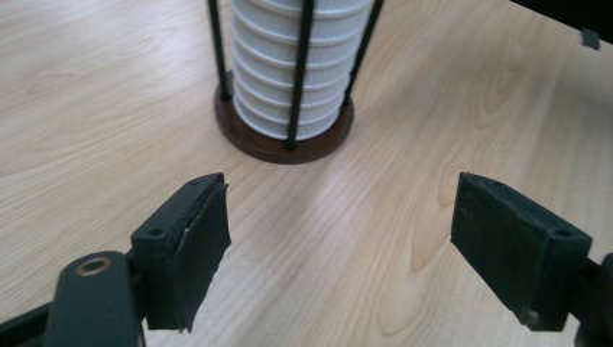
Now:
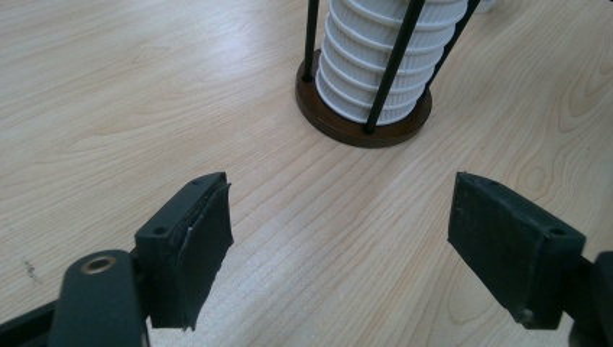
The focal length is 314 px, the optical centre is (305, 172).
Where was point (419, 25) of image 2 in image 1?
[317, 41]
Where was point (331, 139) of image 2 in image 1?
[254, 159]
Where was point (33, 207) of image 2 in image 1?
out of view
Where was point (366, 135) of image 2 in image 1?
[288, 151]
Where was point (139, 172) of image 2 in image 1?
[36, 219]
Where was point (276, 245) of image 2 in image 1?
hidden
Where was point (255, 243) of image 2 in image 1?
hidden
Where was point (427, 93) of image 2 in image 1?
[348, 102]
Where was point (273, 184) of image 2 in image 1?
hidden
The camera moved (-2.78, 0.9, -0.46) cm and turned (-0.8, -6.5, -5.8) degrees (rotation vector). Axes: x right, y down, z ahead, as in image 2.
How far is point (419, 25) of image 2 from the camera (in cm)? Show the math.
Same point in image 1: (317, 41)
Lens distortion: small
With the camera's turn undone = (317, 41) rotated by (0.8, 6.5, 5.8) degrees = (367, 38)
Disparity in x = 367 - 419 = -52 px
Pixels from centre = 367 - 305 = 62 px
Depth = (focal length × move right - pixels from centre × move ahead) / disparity = (314 × (-2.78) - 62 × (-0.46)) / (-52) = (-872.92 - (-28.52)) / (-52) = -844.4 / (-52) = 16.2 cm
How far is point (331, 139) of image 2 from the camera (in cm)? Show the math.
Same point in image 1: (254, 159)
Lens distortion: small
With the camera's turn undone = (254, 159) rotated by (0.8, 6.5, 5.8) degrees = (292, 152)
Disparity in x = 292 - 331 = -39 px
Pixels from centre = 292 - 305 = -13 px
Depth = (focal length × move right - pixels from centre × move ahead) / disparity = (314 × (-2.78) - (-13) × (-0.46)) / (-39) = (-872.92 - 5.98) / (-39) = -878.9 / (-39) = 22.5 cm
